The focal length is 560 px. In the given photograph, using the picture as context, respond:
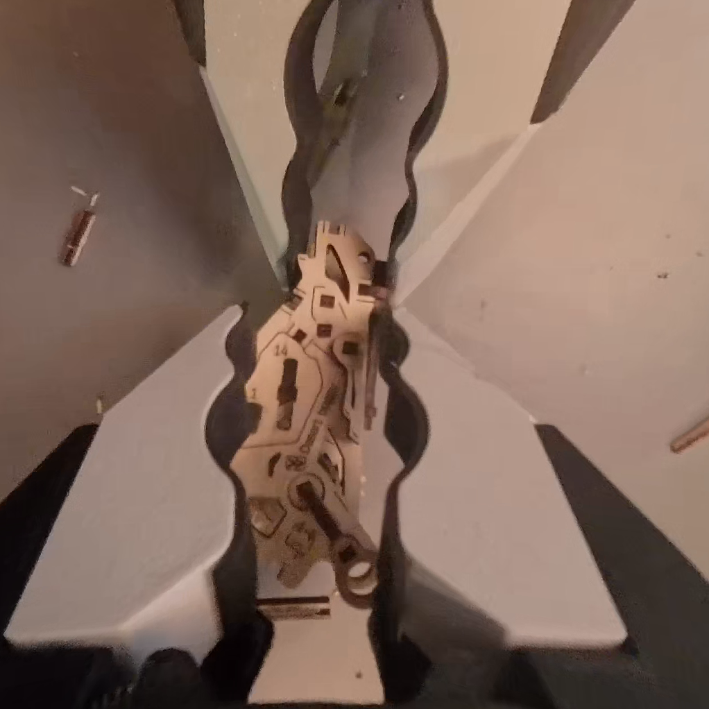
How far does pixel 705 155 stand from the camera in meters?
0.20

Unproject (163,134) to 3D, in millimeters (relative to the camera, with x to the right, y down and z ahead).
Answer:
(-64, -73, 183)

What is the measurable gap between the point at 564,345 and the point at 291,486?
0.387 ft

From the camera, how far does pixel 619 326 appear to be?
0.21 meters

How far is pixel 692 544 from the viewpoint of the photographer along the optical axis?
0.22 metres

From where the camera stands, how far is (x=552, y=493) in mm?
82

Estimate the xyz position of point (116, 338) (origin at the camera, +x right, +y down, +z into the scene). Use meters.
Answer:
(-0.082, -0.006, 0.188)

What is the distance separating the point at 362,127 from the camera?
0.19 m

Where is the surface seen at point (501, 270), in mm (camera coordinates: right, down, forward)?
(52, -30, 201)

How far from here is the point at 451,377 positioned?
10.6cm

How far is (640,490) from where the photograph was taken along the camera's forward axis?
0.22 meters

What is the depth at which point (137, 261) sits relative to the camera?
0.612 ft

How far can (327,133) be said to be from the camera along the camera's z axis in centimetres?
18.9
